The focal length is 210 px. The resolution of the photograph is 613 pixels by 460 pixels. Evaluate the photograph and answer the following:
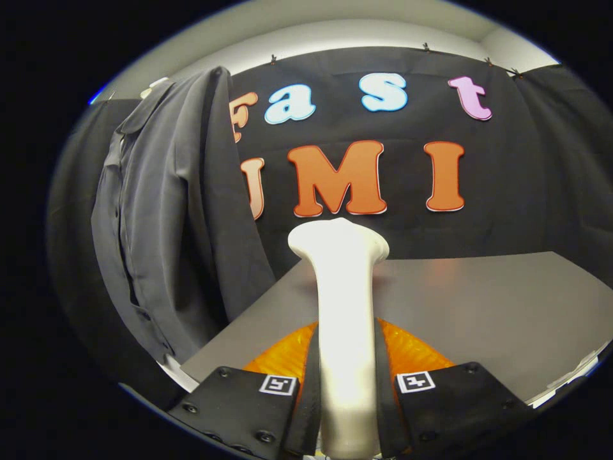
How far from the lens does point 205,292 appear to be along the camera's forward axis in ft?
0.797

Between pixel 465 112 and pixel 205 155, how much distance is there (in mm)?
985

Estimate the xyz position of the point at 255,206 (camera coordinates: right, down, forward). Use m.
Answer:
(-0.254, -0.131, 1.013)

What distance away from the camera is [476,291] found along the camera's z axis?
20.5cm

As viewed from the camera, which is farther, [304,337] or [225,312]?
[225,312]

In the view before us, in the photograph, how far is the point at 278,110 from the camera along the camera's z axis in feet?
2.808

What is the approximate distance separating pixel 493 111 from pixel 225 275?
3.888 feet

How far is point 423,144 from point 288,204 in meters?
0.657

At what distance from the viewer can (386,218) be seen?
816mm

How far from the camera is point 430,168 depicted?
0.701 meters

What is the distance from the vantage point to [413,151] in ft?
2.313

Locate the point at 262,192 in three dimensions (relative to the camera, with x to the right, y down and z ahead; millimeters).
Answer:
(-215, -204, 980)

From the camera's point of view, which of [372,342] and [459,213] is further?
[459,213]

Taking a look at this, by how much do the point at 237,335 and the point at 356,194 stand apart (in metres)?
0.756

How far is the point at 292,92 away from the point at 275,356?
1110 mm

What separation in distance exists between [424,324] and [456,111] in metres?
0.956

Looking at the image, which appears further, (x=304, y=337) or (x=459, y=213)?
(x=459, y=213)

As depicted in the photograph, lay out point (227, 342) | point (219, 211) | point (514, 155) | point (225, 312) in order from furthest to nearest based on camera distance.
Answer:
point (514, 155) → point (225, 312) → point (219, 211) → point (227, 342)

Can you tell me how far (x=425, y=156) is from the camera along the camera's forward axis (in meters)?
0.694

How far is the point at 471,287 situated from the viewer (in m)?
0.217

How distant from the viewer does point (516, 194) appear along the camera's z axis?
0.565 meters

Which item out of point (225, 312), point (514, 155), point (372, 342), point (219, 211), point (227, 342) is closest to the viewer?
point (372, 342)

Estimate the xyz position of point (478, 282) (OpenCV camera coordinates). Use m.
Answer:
(0.250, 0.089, 0.223)
